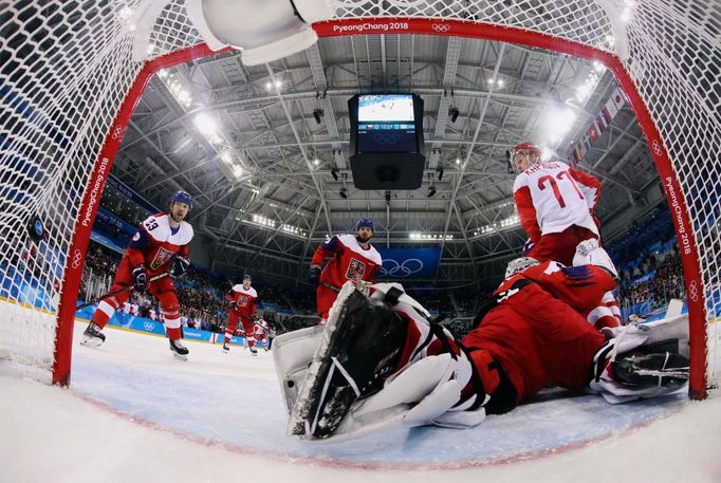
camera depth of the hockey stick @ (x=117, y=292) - 3.61 meters
